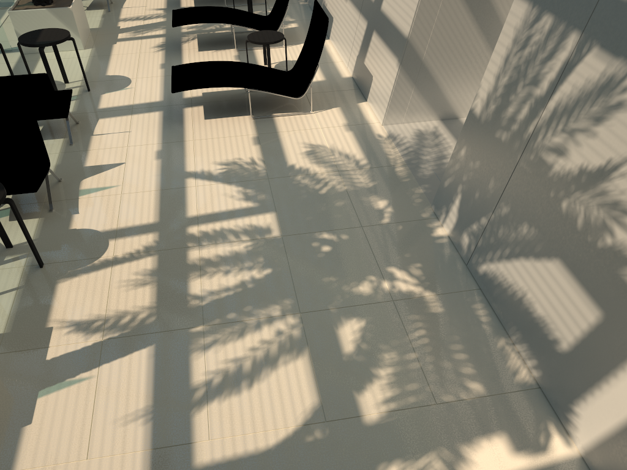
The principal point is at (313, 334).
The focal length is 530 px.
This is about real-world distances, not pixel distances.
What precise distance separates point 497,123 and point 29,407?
14.3ft

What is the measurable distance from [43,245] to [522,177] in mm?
4470

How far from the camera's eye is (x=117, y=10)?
10761 mm

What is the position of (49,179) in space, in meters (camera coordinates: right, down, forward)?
(-3.05, -1.79, 6.17)

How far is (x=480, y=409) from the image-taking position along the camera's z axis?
3.85 meters

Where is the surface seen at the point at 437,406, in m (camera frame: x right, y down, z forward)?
(0.90, 0.52, 3.87)

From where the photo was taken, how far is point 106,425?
379cm

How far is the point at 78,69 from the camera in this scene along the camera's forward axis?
28.0ft

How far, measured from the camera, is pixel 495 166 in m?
4.55

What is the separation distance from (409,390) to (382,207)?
245 centimetres

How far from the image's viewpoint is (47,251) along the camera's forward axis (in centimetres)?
522

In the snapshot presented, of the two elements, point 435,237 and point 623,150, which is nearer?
point 623,150

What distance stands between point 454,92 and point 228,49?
432 centimetres

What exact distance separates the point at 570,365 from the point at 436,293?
1368 millimetres

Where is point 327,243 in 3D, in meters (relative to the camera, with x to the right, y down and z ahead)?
(0.14, -0.89, 5.24)

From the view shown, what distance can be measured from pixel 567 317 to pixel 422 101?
14.1 feet

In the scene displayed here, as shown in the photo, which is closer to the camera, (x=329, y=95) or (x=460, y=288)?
(x=460, y=288)

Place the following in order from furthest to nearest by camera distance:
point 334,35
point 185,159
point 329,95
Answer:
point 334,35 → point 329,95 → point 185,159

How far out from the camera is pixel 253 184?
603 cm

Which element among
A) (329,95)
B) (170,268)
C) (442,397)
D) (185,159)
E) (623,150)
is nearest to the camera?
(623,150)

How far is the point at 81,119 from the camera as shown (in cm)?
726

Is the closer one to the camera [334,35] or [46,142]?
[46,142]

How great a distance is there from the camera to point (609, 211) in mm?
3373
